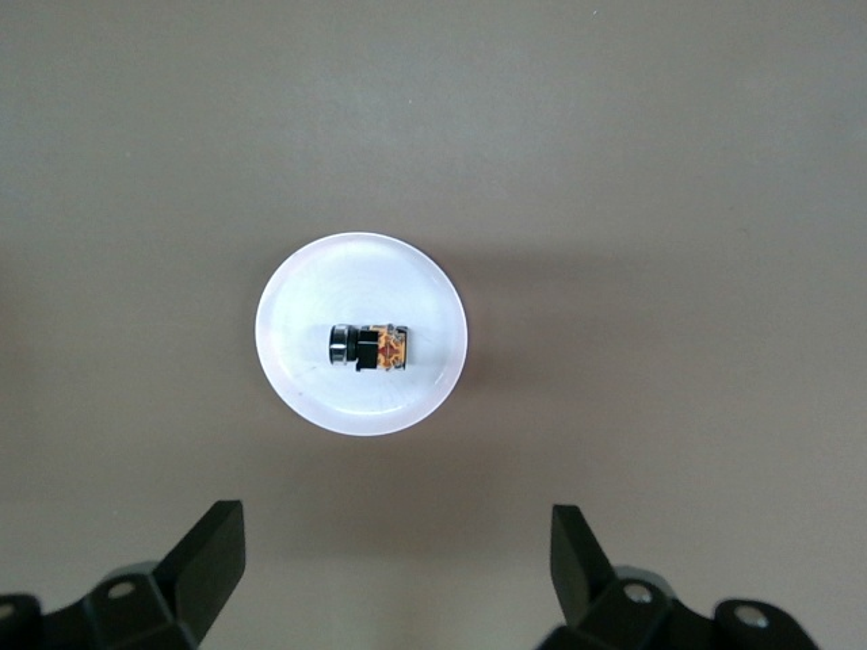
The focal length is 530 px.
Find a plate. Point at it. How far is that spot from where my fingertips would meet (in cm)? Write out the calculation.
Where the fingertips would meet: at (402, 517), depth ≈ 16.4 cm
Plate: at (354, 278), depth ≈ 46.1 cm
Ahead = object depth - fingertip depth = 46.1 - 16.4 = 29.7 cm
Right of the fingertips ≈ -6.2 cm
Down from the fingertips ≈ -10.3 cm
Total distance = √(ahead² + right² + down²) = √(29.7² + (-6.2)² + (-10.3)²) = 32.0 cm
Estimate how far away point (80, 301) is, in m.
0.470
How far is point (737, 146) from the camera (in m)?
0.435
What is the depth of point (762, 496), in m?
0.519
